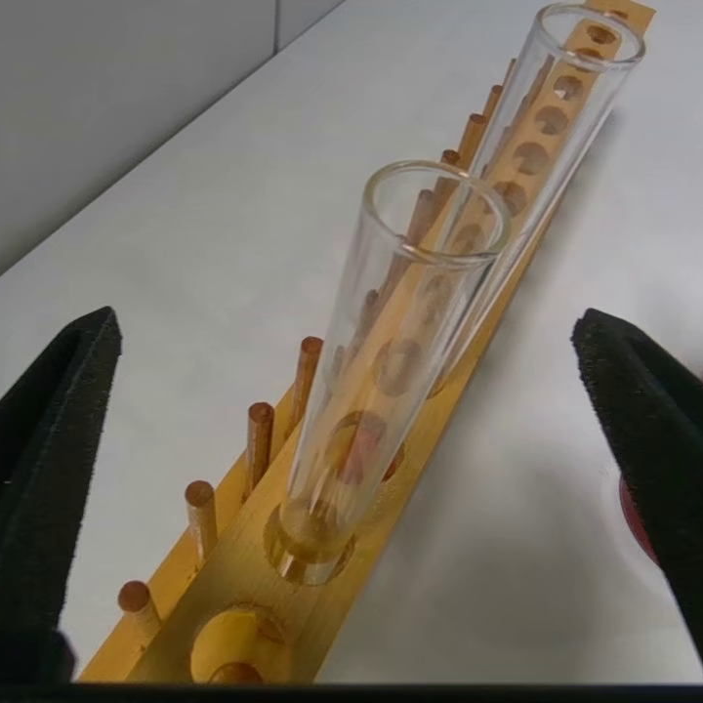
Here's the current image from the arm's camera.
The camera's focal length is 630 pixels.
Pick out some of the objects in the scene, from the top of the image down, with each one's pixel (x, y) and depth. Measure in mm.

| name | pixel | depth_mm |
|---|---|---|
| clear glass test tube | [562, 84] | 100 |
| wooden test tube rack | [215, 609] | 140 |

